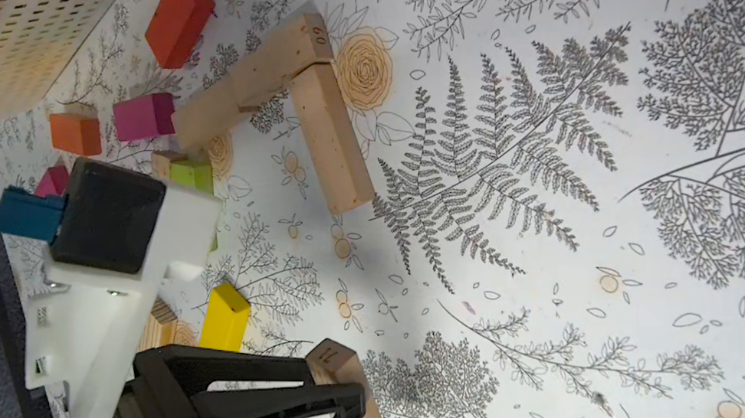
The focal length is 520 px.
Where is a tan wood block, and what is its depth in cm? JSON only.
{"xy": [339, 164], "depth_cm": 28.1}
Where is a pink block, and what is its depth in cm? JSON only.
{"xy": [139, 116], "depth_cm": 38.7}
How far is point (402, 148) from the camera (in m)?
0.274
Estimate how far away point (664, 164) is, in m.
0.205
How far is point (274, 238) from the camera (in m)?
0.345
